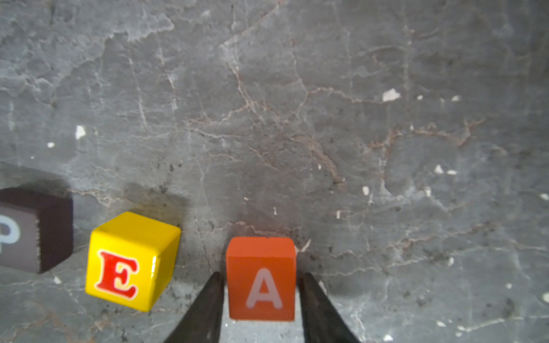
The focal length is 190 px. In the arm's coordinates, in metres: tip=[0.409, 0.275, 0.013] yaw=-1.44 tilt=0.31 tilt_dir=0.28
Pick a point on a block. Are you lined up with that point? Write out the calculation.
Block: at (262, 300)
Spot straight below the gripper: (265, 280)
Offset right in the image ≈ -0.002 m
Offset up in the image ≈ 0.001 m
Image right, in the arm's axes = (cos(yaw), sin(yaw)) = (cos(-1.44), sin(-1.44)) = (0.130, -0.991)
Image up, in the arm's axes = (-sin(yaw), cos(yaw)) = (0.991, 0.130)
Move = offset right · image right + offset up · image up = -0.002 · (0.130, -0.991) + 0.001 · (0.991, 0.130) = (0.001, 0.002) m
Goal = tip + move = (0.409, 0.275) + (0.001, 0.002) = (0.410, 0.277) m
Length of the move = √(0.001² + 0.002²) = 0.002 m
Lined up (within 0.02 m)? 0.002 < 0.02, so yes
